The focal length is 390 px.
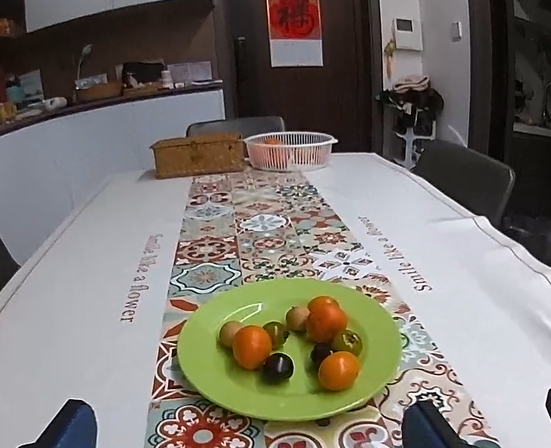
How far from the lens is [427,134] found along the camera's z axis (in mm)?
2130

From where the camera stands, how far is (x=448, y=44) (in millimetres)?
1891

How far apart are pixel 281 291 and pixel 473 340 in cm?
22.5

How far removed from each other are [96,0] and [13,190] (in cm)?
105.6

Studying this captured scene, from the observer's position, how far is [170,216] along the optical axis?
0.763m

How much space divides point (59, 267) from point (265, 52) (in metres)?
2.074

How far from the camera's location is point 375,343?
14.09 inches

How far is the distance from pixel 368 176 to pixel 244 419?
31.87 inches

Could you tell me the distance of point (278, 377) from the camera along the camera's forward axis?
31.5 centimetres

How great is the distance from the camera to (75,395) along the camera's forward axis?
1.027 feet

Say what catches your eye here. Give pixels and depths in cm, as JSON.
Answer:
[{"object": "wicker box", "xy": [198, 155], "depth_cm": 106.1}, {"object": "bench", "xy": [75, 307], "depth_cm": 46.0}, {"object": "fruits", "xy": [276, 332], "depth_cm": 36.2}, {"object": "green plate", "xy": [228, 391], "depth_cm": 30.4}, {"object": "white basket", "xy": [290, 150], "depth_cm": 104.3}]

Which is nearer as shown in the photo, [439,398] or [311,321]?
[439,398]

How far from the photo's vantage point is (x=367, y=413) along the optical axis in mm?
293

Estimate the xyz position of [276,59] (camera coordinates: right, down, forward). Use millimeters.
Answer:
(21, -1034, 2315)

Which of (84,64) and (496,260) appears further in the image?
(84,64)

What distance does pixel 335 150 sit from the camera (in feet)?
8.415

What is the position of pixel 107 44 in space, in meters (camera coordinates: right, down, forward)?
(-0.913, -1.060, 1.937)

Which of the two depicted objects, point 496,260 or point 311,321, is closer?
point 311,321
